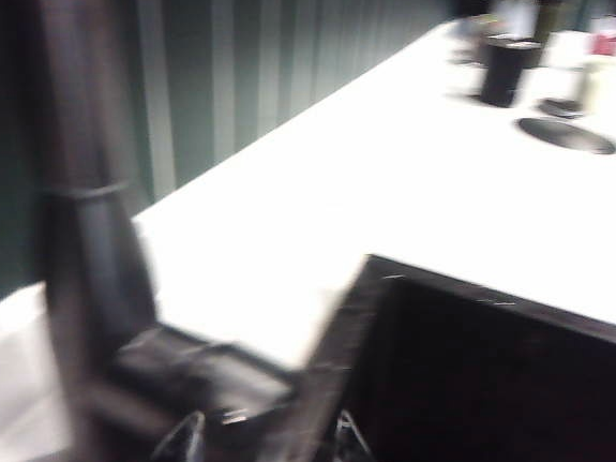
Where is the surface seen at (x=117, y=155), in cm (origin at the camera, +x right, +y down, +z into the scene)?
(-5.5, -2.2, 14.3)

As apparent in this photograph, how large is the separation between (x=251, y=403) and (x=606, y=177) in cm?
61.4

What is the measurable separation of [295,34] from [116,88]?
13.83 inches

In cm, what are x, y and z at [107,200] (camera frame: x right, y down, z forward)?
(-5.8, -0.9, 14.4)

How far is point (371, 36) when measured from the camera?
704mm

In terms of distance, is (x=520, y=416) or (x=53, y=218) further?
(x=520, y=416)

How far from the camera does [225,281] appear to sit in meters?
0.35

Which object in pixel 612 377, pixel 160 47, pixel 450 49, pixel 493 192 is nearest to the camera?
pixel 160 47

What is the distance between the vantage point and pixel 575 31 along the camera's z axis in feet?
5.08

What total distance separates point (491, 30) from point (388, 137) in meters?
0.78

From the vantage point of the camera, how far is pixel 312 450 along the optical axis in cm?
23.3

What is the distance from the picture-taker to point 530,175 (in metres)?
0.59

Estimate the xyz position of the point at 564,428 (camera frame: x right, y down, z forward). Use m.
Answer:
(0.193, 0.149, 0.362)

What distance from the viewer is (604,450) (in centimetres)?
35.6

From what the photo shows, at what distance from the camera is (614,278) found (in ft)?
1.33

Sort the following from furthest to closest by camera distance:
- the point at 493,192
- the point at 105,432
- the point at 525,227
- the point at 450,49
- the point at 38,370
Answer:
the point at 450,49
the point at 493,192
the point at 525,227
the point at 38,370
the point at 105,432

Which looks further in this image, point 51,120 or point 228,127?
point 228,127

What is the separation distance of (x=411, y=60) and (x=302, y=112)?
0.64 m

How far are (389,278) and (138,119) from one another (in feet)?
0.67

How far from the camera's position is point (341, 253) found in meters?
0.40

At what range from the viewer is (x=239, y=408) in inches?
5.67

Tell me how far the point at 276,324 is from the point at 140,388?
165 mm

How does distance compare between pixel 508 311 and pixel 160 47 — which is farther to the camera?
pixel 508 311
